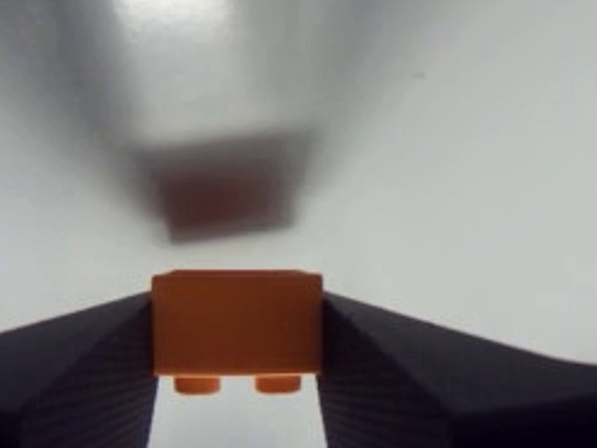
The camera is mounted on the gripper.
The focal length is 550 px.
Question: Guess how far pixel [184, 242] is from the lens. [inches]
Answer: Pixel [184, 242] has a depth from the camera of 5.1in.

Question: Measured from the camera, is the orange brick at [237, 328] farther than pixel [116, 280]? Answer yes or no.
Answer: No

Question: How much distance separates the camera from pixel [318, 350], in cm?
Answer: The camera sees pixel [318, 350] at a depth of 9.9cm.

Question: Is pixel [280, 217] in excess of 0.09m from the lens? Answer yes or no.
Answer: Yes

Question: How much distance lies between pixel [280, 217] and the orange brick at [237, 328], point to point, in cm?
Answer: As the crow flies, pixel [280, 217] to the orange brick at [237, 328] is 3.8cm.

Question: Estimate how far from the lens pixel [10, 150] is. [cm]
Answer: Pixel [10, 150] sits 9.1cm from the camera.

